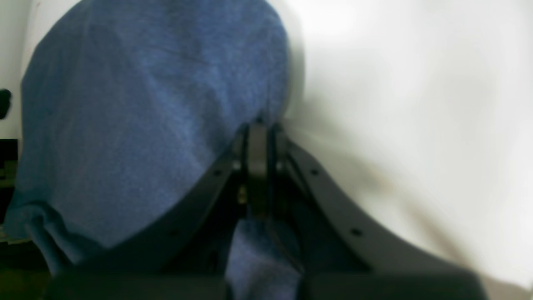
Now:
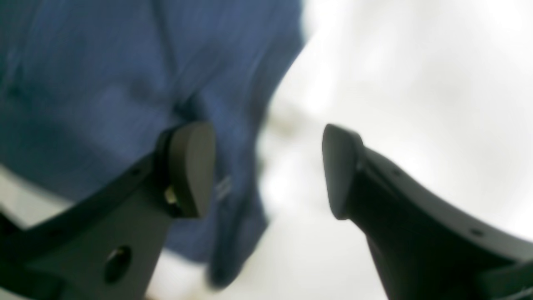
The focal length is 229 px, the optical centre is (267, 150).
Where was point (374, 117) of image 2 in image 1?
out of view
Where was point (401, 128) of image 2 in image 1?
out of view
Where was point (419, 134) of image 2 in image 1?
out of view
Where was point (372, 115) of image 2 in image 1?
out of view
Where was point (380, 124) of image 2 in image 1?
out of view
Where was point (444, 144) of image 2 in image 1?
out of view
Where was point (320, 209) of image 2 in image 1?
out of view
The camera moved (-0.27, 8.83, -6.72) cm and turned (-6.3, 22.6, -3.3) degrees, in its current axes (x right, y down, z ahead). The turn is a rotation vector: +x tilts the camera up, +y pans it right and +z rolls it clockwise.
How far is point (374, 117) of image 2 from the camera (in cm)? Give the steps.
Same point in image 1: out of view, so can't triangulate
Estimated depth ≈ 16.7 cm
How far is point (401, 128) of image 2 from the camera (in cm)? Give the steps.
Same point in image 1: out of view, so can't triangulate
Estimated depth ≈ 16.5 cm
